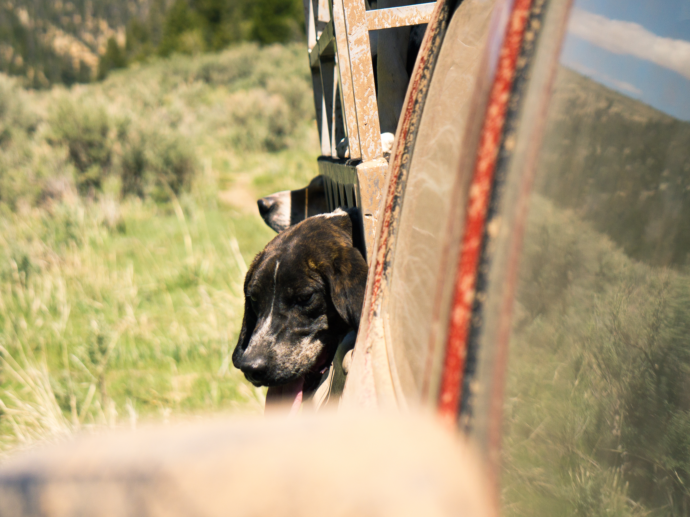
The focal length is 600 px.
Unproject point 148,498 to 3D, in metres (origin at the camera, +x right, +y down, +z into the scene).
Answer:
(-0.16, 0.19, 0.47)

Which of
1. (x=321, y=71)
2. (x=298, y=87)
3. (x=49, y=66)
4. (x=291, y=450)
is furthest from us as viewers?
(x=49, y=66)

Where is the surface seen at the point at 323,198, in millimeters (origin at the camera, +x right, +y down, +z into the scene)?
(-131, -367, 3672)

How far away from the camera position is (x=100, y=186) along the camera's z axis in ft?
38.4

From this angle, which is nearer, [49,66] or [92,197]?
[92,197]

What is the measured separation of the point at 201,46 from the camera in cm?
4196

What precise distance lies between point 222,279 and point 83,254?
1970 mm

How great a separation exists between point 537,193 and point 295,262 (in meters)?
1.81

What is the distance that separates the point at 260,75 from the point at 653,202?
27496 mm

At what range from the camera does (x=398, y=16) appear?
7.66 ft

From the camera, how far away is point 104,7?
74.2m

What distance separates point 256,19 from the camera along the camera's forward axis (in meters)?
39.9

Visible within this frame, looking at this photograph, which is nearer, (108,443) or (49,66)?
(108,443)

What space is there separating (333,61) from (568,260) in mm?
2767

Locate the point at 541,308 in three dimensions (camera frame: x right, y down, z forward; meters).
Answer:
(0.26, 0.07, 0.81)

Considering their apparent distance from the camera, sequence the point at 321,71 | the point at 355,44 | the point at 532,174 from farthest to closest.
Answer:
the point at 321,71, the point at 355,44, the point at 532,174

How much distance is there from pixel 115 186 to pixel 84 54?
6491cm

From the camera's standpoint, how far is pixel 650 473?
2.61 feet

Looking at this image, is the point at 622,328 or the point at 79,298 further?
the point at 79,298

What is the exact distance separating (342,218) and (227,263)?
14.5 ft

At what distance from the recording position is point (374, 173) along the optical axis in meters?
2.03

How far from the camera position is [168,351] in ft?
15.8

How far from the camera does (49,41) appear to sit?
63.6 m
